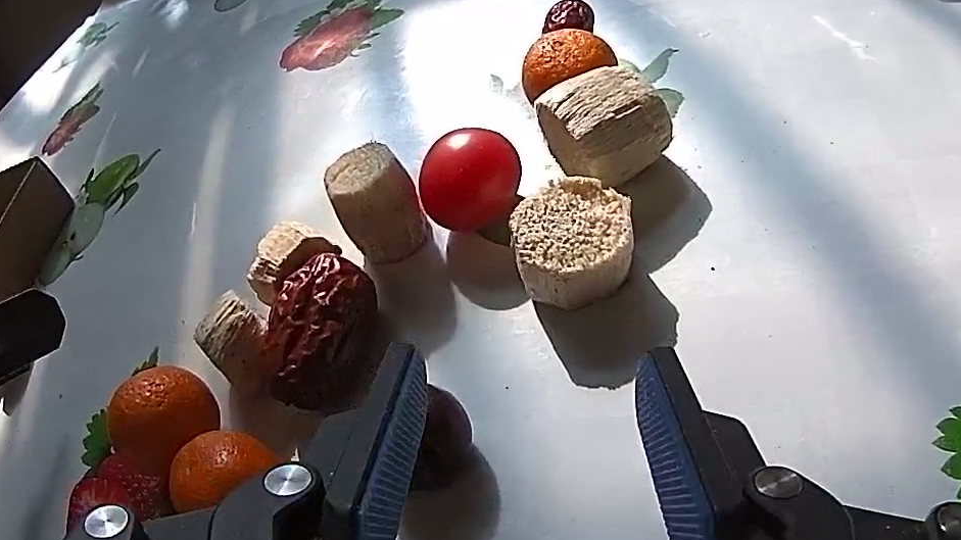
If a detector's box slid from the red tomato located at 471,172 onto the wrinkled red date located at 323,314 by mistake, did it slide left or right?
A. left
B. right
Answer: A
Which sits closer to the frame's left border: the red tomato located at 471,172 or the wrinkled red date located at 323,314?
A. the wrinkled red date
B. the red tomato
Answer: A
